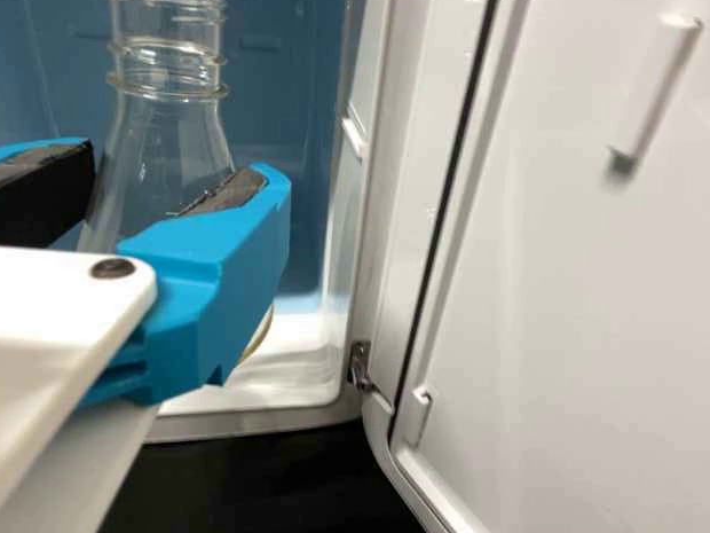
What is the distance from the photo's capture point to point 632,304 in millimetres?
147

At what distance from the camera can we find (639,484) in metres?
0.16

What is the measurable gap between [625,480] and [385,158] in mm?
150

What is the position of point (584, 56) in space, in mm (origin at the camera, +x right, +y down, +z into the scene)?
(64, -59, 142)

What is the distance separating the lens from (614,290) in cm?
15.1

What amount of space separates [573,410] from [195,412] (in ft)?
0.68

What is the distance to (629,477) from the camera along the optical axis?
161 mm

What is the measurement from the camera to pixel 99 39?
31.2 centimetres

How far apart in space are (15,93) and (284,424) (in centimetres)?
26.1

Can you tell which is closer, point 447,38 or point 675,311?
point 675,311

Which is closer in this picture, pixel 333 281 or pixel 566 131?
pixel 566 131

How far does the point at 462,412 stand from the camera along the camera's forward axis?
225 millimetres

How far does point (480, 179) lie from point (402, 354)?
0.10 meters

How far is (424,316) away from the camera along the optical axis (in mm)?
224

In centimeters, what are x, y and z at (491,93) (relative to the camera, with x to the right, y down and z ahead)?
(4.5, -5.7, 16.7)

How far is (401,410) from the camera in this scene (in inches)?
10.11

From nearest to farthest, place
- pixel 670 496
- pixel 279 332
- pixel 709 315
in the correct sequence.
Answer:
pixel 709 315 → pixel 670 496 → pixel 279 332

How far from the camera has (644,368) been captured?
149 millimetres

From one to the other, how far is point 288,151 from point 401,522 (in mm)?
287

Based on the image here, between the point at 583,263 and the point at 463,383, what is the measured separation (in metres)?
0.09

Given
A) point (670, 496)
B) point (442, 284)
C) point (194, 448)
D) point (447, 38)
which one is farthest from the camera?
point (194, 448)

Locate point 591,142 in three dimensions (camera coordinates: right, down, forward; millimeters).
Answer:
(68, -36, 145)

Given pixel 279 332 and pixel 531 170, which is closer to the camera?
pixel 531 170
